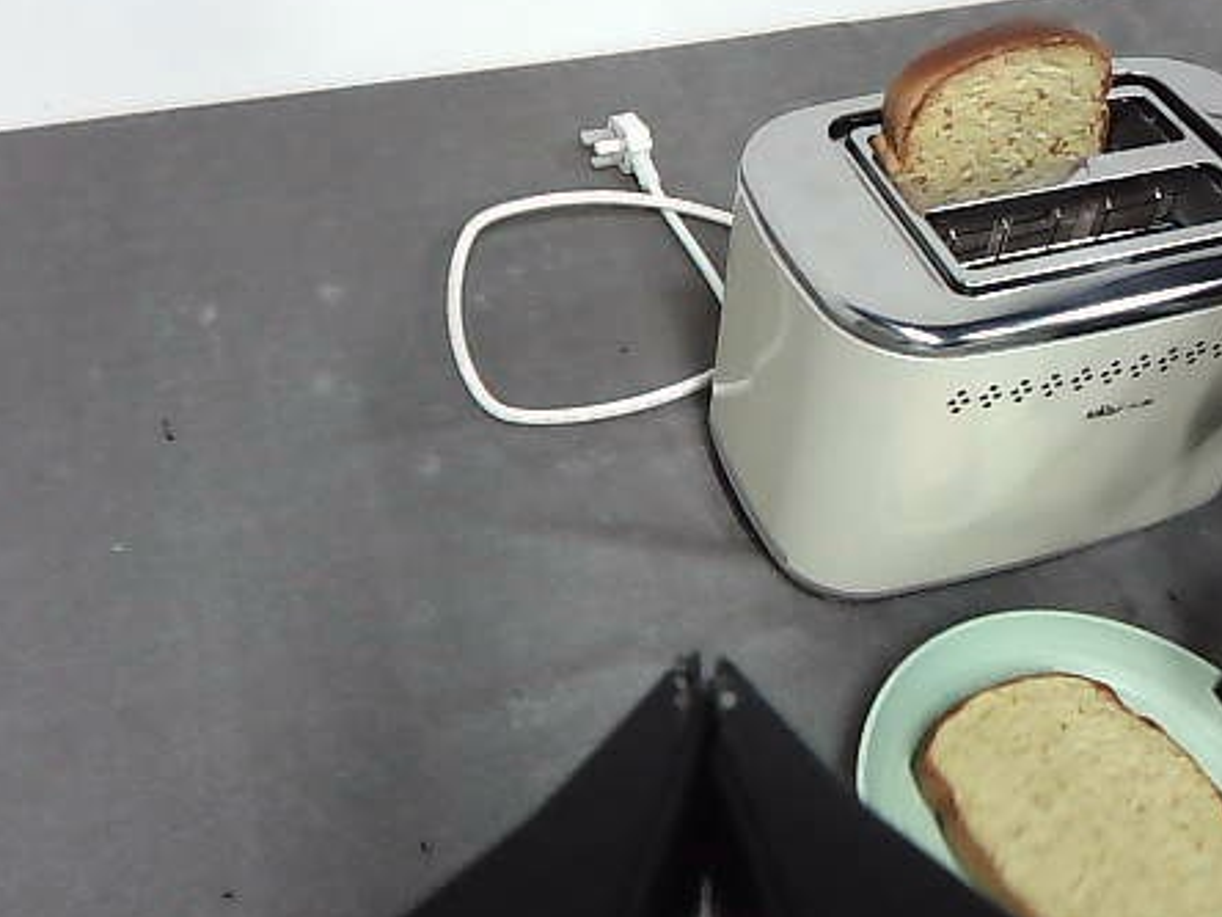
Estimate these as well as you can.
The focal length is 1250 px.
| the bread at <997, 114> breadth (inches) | 2.6 |
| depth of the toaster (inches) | 18.3 |
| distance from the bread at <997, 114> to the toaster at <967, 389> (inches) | 4.9 |
